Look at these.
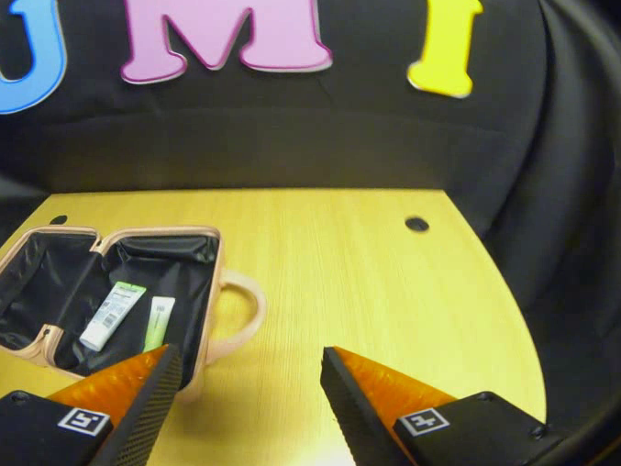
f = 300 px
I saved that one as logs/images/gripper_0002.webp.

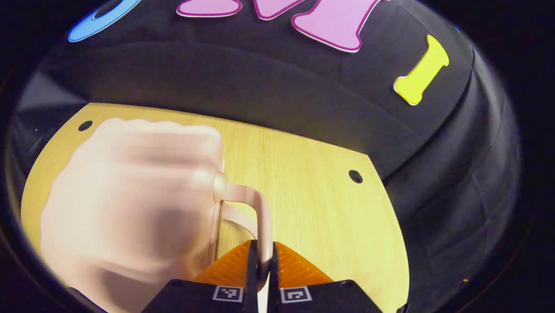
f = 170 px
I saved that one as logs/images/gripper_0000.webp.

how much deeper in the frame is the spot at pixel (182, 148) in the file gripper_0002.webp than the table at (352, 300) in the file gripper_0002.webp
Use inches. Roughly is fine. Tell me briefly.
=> About 3 inches further away.
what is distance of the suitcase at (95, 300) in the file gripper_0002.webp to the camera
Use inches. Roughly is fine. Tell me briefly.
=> It's 14 inches away.
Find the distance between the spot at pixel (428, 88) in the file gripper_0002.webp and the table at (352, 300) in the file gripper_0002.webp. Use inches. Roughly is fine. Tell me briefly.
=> I'd say 19 inches.
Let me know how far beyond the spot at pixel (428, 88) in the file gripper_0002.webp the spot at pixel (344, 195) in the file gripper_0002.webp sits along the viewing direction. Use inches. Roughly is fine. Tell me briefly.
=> By about 8 inches.
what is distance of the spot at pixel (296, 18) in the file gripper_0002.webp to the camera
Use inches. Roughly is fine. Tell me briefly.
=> Approximately 14 inches.
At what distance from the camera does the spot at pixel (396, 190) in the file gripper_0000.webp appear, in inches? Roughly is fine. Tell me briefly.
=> 28 inches.
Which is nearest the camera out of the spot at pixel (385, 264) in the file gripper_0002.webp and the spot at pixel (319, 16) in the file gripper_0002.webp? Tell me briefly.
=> It looks like the spot at pixel (319, 16) in the file gripper_0002.webp is nearer.
